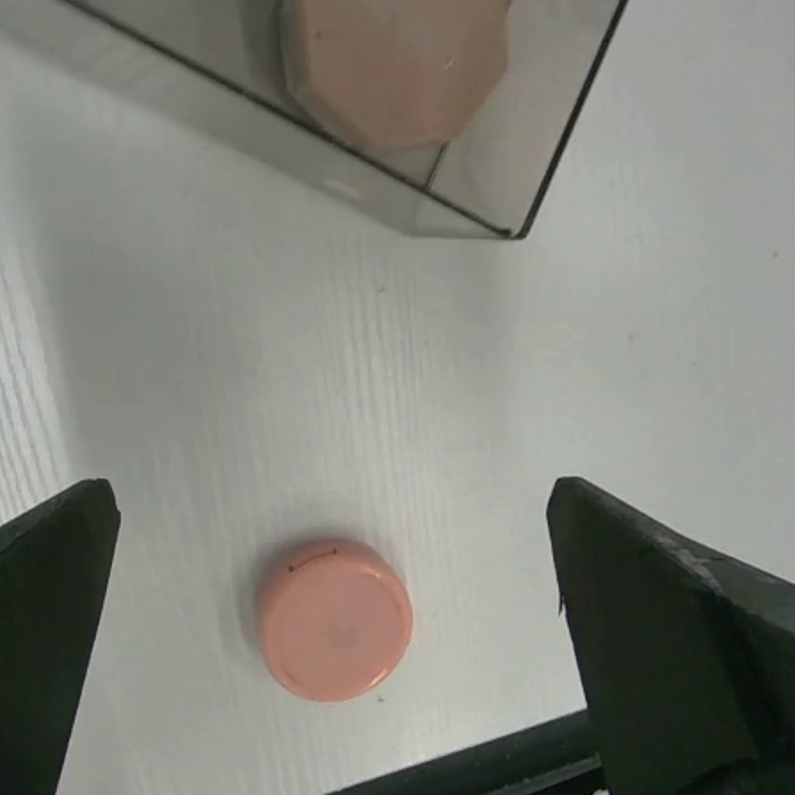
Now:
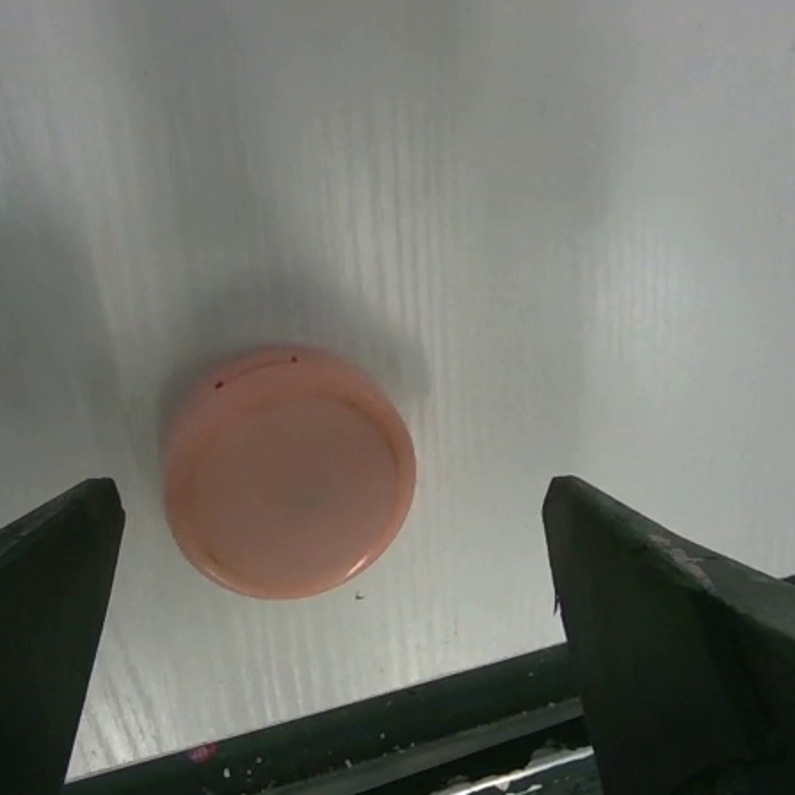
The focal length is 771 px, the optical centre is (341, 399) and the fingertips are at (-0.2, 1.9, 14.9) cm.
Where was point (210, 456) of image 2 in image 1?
[286, 612]
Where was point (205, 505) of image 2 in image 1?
[284, 644]
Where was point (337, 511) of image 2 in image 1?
[364, 644]
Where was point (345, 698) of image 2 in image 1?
[374, 773]
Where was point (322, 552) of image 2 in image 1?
[356, 670]
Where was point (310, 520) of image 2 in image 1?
[347, 650]
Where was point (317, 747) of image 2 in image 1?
out of view
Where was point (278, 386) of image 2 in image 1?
[326, 568]
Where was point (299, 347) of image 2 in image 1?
[338, 543]
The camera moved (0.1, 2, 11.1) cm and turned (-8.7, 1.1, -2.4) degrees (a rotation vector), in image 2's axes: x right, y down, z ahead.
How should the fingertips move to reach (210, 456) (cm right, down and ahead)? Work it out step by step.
In image 1: (286, 612)
Lens distortion: small
Without the rotation = (286, 612) rotated by (8.7, -1.1, 2.4) degrees = (267, 488)
Shift in x = 267 − 210 = 57 px
Pixels from centre = 267 − 341 = -74 px
Depth = (focal length × move right − pixels from centre × move ahead) ÷ shift = (771 × 0.1 − (-74) × 11.1) ÷ 57 = (77.1 − (-821.4)) ÷ 57 = 898.5 ÷ 57 = 15.8 cm
Right of the camera = (x − centre x) × depth ÷ focal length = (210 − 341) × 15.8 ÷ 771 = -2.7 cm
Down from the camera = (y − centre y) × depth ÷ focal length = (456 − 399) × 15.8 ÷ 771 = 1.2 cm
From the fingertips = (right, down, depth) − fingertips = (-2.7, 1.2, 15.8) − (-0.2, 1.9, 14.9) = (-2.5, -0.7, 0.9) cm
Between the fingers? maybe
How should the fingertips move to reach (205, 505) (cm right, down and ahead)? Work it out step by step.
In image 1: (284, 644)
Lens distortion: small
Without the rotation = (284, 644) rotated by (8.7, -1.1, 2.4) degrees = (264, 518)
Shift in x = 264 − 205 = 59 px
Pixels from centre = 264 − 341 = -77 px
Depth = (focal length × move right − pixels from centre × move ahead) ÷ shift = (771 × 0.1 − (-77) × 11.1) ÷ 59 = (77.1 − (-854.7)) ÷ 59 = 931.8 ÷ 59 = 15.8 cm
Right of the camera = (x − centre x) × depth ÷ focal length = (205 − 341) × 15.8 ÷ 771 = -2.8 cm
Down from the camera = (y − centre y) × depth ÷ focal length = (505 − 399) × 15.8 ÷ 771 = 2.2 cm
From the fingertips = (right, down, depth) − fingertips = (-2.8, 2.2, 15.8) − (-0.2, 1.9, 14.9) = (-2.6, 0.3, 0.9) cm
Between the fingers? maybe
